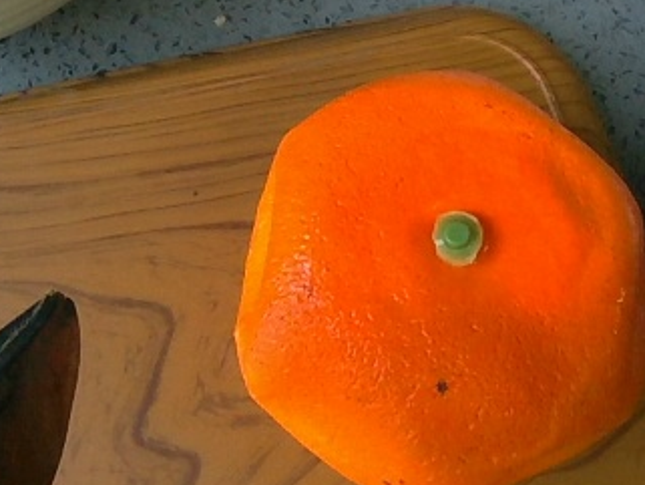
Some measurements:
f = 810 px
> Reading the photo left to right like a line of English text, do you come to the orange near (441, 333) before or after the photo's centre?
after
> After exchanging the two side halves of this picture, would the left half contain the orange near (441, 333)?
yes
